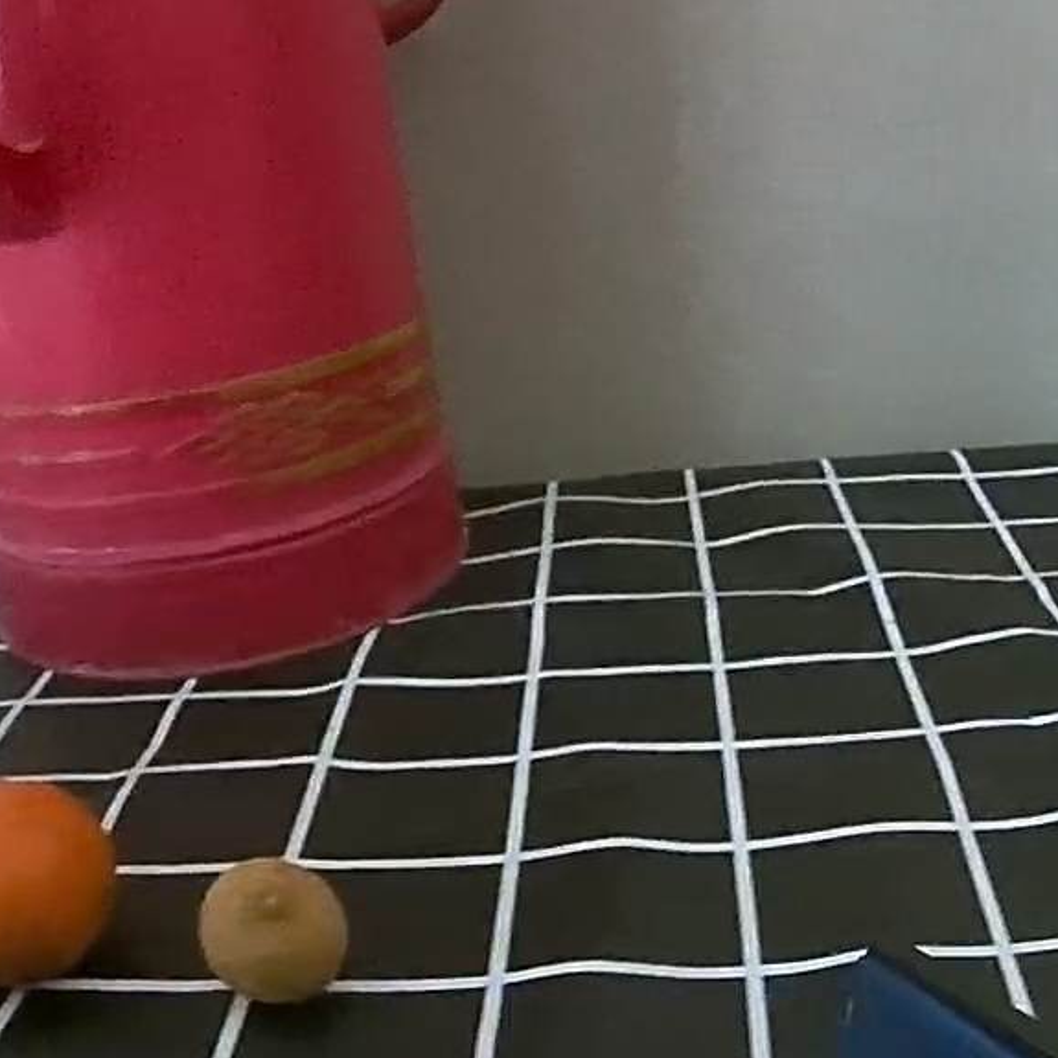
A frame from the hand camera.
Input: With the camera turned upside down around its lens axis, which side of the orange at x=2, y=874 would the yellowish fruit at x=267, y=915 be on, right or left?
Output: left
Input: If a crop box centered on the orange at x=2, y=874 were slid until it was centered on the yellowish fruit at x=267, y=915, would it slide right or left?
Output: right
